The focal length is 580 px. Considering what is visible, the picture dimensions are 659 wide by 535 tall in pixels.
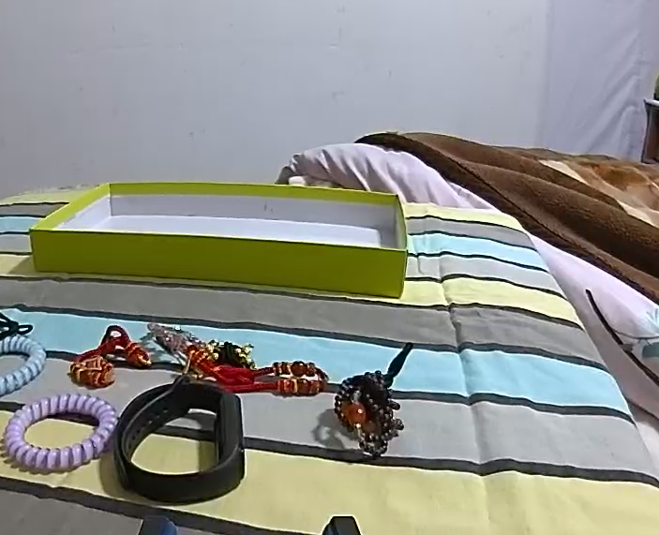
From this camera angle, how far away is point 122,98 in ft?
4.49

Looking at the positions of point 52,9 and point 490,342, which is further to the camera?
point 52,9

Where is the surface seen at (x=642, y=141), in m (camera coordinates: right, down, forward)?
(1.405, -0.629, 2.286)

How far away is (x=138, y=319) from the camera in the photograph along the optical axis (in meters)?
0.34

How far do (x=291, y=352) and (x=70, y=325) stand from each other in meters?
0.14

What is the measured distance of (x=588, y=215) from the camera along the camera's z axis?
74.1 cm

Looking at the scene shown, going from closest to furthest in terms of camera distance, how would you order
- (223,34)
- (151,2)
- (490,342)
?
(490,342), (151,2), (223,34)

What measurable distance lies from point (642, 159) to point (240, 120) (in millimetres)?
1818

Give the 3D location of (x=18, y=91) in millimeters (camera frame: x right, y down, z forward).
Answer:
(-738, -476, 1240)

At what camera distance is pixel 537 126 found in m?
1.99

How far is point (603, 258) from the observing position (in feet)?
2.23

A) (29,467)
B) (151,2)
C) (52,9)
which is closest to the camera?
(29,467)

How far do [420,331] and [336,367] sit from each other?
0.227 ft

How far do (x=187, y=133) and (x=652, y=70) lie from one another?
201.9 cm

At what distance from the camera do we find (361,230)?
52.2 centimetres

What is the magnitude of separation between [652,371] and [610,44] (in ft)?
6.70

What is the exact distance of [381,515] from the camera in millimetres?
206

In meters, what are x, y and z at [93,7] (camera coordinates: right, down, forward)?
(-0.547, -0.679, 1.252)

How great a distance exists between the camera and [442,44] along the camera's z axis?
1.71 meters

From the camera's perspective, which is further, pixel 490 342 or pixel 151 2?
pixel 151 2

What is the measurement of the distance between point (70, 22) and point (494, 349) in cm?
133.6

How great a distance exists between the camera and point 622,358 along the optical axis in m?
0.50

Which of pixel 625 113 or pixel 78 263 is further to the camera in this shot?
pixel 625 113
